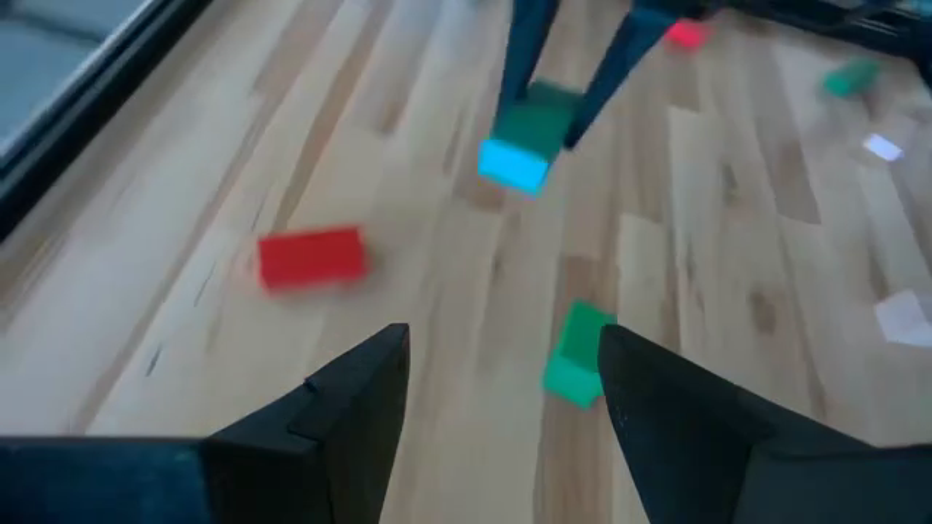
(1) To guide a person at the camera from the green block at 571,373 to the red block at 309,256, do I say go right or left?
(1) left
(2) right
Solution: (1)
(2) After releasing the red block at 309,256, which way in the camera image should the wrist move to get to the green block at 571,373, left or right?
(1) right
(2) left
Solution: (1)
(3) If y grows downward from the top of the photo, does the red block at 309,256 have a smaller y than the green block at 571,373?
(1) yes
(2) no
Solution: (1)
